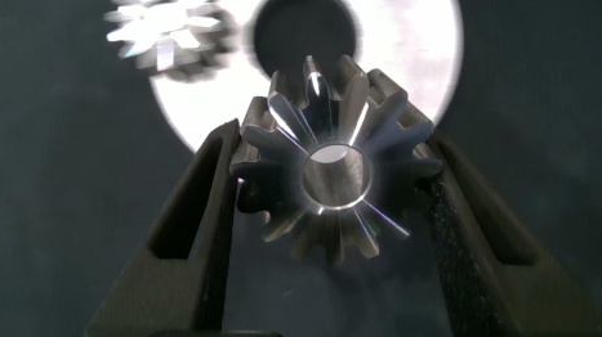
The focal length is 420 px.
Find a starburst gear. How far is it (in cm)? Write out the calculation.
Pixel: (349, 189)
Endpoints: (296, 256), (374, 70)
Span in pixels = √((374 − 296)² + (256 − 70)²) = 202 px
Physical span ≈ 5.3 cm
Distance from the camera = focal length × physical span / span in pixels = 420 × 5.3 / 202 = 11.0 cm
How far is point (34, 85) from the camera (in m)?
0.20
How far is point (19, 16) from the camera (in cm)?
19.9
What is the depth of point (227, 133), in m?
0.11
